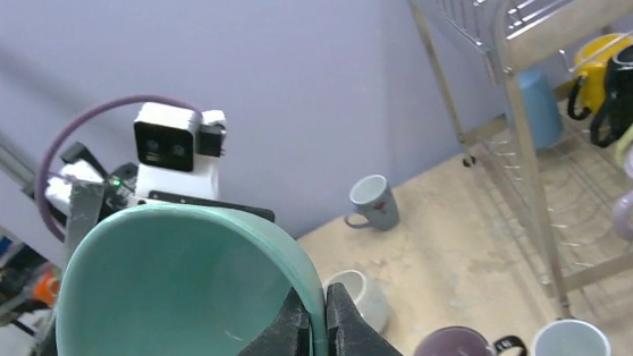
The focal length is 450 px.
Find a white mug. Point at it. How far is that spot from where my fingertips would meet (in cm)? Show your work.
Where the fingertips would meet: pixel (319, 289), depth ≈ 15.0 cm
White mug: pixel (364, 291), depth ≈ 62.2 cm
Forward = object depth - fingertip depth = 62.2 - 15.0 = 47.2 cm
Right of the fingertips ≈ 5.9 cm
Down from the fingertips ≈ 5.4 cm
Distance = √(forward² + right² + down²) = √(47.2² + 5.9² + 5.4²) = 47.9 cm
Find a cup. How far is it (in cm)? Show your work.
Location: (372, 196)
Edge pixels: (370, 227), (375, 175)
Span in the image = √((375 - 370)² + (227 - 175)²) = 52 px
True span ≈ 9.5 cm
Depth = focal length × true span / span in the image = 450 × 9.5 / 52 = 82.2 cm
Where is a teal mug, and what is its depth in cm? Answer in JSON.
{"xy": [172, 286], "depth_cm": 16.7}
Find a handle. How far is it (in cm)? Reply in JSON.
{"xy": [631, 232], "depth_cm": 49.1}
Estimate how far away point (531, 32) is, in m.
0.304
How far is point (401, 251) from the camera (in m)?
0.766
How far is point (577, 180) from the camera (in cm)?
67.2
